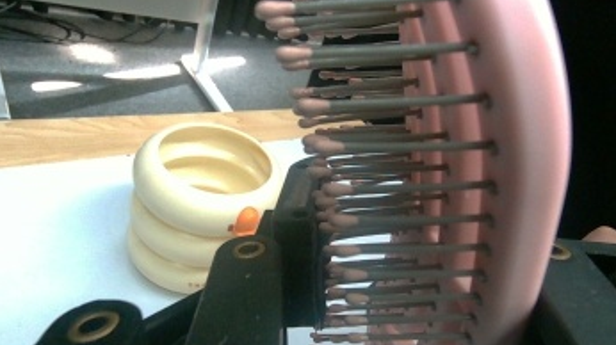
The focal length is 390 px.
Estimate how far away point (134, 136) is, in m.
0.435
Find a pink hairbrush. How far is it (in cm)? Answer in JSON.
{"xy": [465, 198], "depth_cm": 6.2}
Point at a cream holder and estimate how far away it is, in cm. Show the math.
Location: (207, 173)
Edge pixels: (129, 259), (248, 136)
Size in pixels = sqrt((248 - 129)**2 + (259 - 136)**2) = 171 px
True size ~ 12.5 cm
Depth = focal length * true size / size in pixels = 390 * 12.5 / 171 = 28.5 cm
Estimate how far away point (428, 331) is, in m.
0.074
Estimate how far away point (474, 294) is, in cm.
6.7
